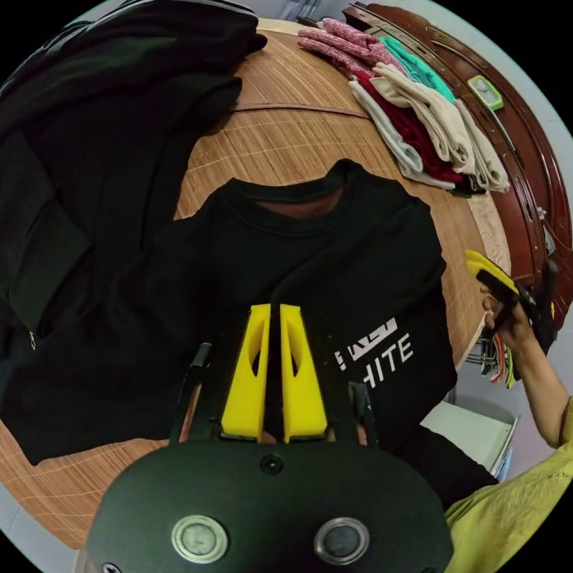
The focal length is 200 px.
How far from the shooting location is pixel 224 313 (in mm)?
231

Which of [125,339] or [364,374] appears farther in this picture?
[364,374]

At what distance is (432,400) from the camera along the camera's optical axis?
0.387 meters

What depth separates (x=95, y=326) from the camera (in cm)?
14.8

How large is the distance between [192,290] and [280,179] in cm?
21.4

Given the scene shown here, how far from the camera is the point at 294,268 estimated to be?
0.273 m

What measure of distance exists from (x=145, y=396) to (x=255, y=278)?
0.677 feet

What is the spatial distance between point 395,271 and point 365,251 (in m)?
0.071

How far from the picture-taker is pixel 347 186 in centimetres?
32.0

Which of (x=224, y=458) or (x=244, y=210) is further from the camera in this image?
(x=244, y=210)

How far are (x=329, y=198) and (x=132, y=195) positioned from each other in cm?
28.4

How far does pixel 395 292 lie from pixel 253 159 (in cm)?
32.3

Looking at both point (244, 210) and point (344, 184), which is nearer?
point (244, 210)

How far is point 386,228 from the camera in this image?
33.5cm

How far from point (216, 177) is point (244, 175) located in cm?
4.1

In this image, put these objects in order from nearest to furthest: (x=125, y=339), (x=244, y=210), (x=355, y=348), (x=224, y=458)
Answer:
(x=224, y=458) → (x=125, y=339) → (x=244, y=210) → (x=355, y=348)

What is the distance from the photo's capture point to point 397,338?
33.9cm

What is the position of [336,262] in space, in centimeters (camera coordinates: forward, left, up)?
(29.5, -7.6, 3.7)

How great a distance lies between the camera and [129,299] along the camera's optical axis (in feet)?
0.589

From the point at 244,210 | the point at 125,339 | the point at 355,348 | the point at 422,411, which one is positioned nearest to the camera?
the point at 125,339

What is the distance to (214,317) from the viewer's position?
227 mm

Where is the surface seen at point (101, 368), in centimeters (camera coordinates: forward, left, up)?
(15.1, 21.6, -8.9)

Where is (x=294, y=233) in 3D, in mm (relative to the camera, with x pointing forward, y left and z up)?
(278, -12, 76)
